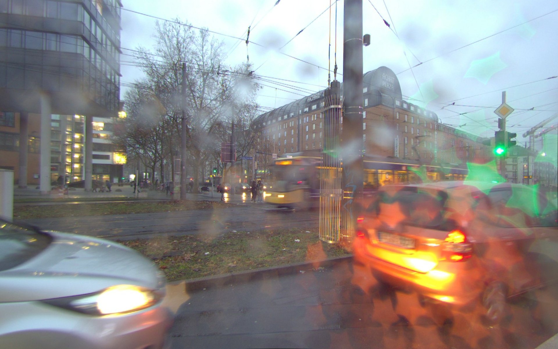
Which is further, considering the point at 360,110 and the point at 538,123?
the point at 538,123

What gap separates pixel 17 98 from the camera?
31.7 metres

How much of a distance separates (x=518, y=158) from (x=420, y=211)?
891 centimetres

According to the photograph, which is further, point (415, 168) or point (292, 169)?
point (415, 168)

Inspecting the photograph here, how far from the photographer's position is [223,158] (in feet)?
126

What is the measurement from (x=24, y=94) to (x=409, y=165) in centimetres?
3840

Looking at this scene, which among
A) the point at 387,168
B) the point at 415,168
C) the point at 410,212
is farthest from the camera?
the point at 415,168

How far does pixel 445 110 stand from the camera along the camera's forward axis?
10951 millimetres

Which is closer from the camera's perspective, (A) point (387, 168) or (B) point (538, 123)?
(B) point (538, 123)

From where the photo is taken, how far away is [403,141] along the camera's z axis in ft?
242

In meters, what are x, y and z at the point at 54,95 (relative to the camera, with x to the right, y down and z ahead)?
(-24.21, -8.34, 30.61)

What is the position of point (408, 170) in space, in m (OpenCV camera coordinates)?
(9.48, -0.40, 21.25)

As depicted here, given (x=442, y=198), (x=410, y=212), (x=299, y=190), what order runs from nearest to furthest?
(x=442, y=198) < (x=410, y=212) < (x=299, y=190)

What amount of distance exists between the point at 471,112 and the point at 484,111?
1.25 ft

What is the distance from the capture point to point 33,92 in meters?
29.4

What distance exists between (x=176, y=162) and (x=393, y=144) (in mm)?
60946

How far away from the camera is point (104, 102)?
116 feet

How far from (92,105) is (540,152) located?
41121 mm

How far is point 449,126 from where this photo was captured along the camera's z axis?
11.0 meters

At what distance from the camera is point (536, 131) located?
31.4 ft

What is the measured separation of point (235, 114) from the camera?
1484 inches

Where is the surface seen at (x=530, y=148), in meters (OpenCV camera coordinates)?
(8.47, -0.93, 9.70)

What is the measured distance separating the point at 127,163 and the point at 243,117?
173 ft
